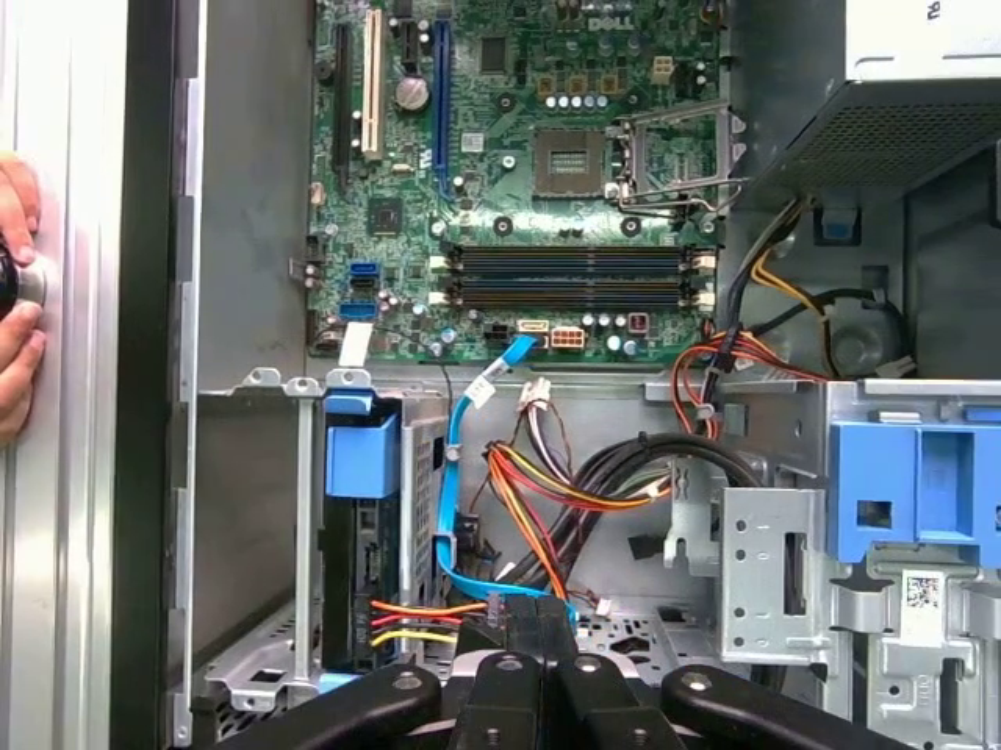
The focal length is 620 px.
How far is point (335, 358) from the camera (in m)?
0.38
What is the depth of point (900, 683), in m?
0.21
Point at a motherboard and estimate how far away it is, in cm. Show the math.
Position in the image: (520, 167)
Endpoints: (313, 182), (728, 182)
Apparent span = 728 − 313 = 415 px
Actual span ≈ 24.2 cm
Depth = focal length × actual span ÷ apparent span = 620 × 24.2 ÷ 415 = 36.2 cm
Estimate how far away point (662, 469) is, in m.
0.35
